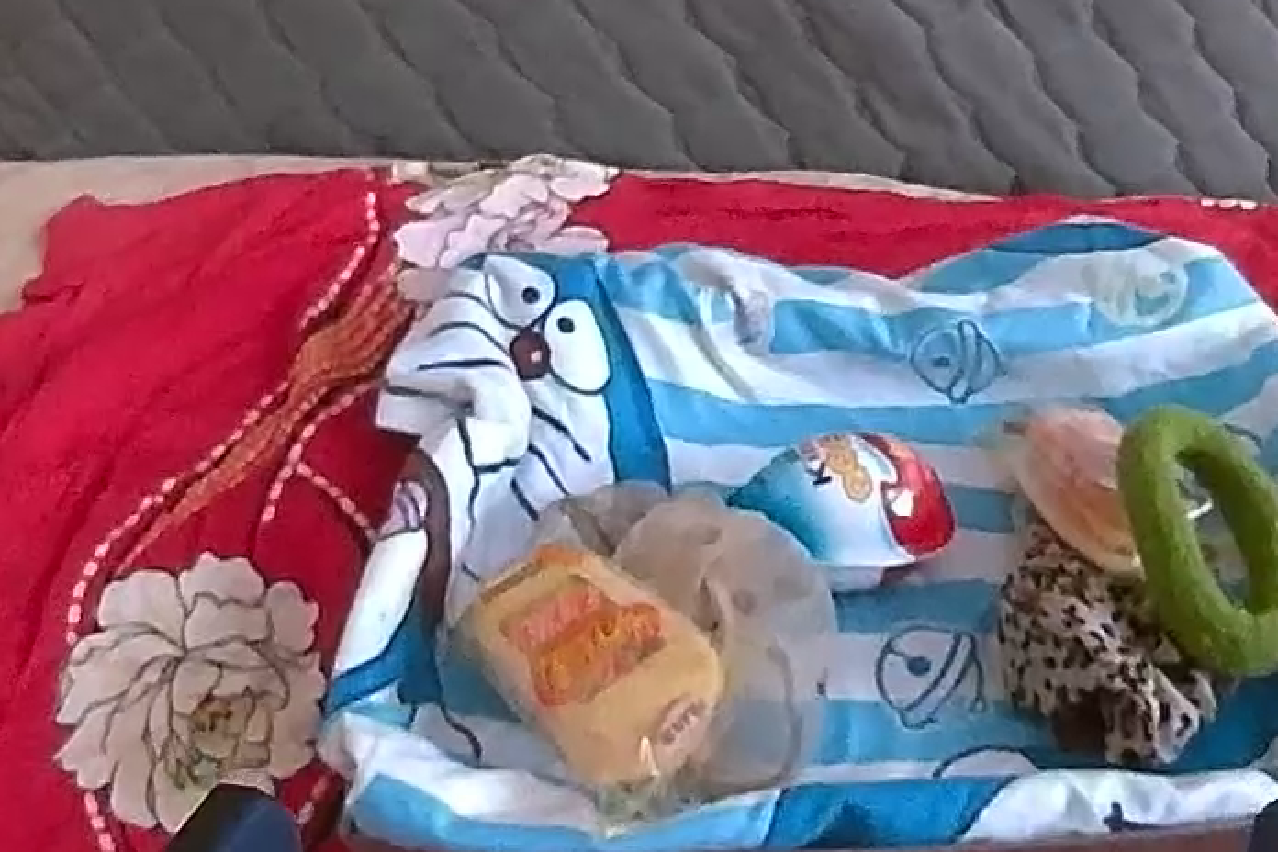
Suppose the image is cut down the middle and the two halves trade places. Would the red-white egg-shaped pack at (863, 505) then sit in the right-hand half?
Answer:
No.
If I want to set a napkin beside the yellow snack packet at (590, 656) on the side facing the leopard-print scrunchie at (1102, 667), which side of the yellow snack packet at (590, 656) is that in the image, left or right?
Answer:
Right.
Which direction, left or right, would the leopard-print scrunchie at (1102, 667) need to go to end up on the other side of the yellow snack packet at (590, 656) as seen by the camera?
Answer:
Left.
